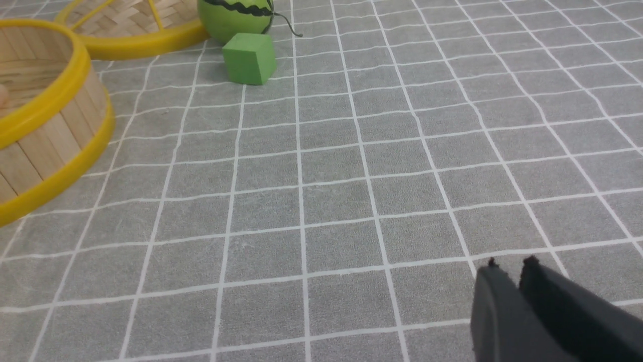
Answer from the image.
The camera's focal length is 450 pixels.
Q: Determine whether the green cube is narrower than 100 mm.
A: yes
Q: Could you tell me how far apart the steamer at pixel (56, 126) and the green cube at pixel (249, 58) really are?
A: 169 mm
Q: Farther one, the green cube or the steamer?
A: the green cube
